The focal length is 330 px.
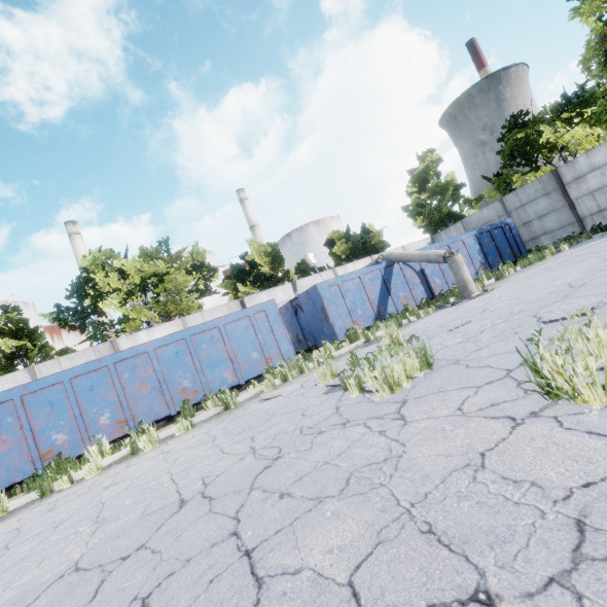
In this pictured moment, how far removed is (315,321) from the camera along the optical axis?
12177 mm

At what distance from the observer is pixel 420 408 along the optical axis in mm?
3060

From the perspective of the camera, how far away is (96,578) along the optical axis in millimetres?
2370

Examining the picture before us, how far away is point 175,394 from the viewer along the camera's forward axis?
9042 mm

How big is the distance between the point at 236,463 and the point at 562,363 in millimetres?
3156

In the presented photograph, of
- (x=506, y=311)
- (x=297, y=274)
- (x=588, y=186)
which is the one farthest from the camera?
(x=297, y=274)

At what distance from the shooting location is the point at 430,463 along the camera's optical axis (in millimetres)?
2107

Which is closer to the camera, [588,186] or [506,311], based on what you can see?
[506,311]

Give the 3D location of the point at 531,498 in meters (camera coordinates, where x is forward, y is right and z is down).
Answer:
(1.50, 1.04, 0.89)

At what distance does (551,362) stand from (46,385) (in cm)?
987

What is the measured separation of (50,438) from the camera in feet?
25.7

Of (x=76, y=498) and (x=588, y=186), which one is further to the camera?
(x=588, y=186)

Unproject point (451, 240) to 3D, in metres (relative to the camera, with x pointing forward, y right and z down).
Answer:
(14.30, 6.45, -2.78)

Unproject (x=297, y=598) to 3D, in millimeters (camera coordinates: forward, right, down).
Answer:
(1480, -24, 1311)

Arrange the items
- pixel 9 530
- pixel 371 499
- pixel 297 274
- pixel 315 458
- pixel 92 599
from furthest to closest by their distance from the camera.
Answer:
pixel 297 274 → pixel 9 530 → pixel 315 458 → pixel 92 599 → pixel 371 499

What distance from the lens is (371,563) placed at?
4.94 ft

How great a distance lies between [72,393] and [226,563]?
813cm

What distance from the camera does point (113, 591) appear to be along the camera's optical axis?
6.98 ft

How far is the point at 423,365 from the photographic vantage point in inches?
168

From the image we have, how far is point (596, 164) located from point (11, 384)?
26830 mm

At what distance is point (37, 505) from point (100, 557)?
420 centimetres

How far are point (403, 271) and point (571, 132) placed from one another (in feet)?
52.1
